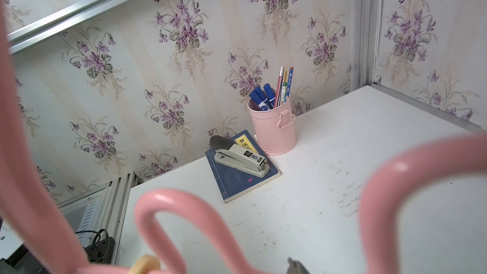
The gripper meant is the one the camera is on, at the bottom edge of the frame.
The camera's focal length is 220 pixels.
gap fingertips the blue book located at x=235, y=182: 38.8 centimeters
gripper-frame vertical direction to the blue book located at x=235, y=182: down
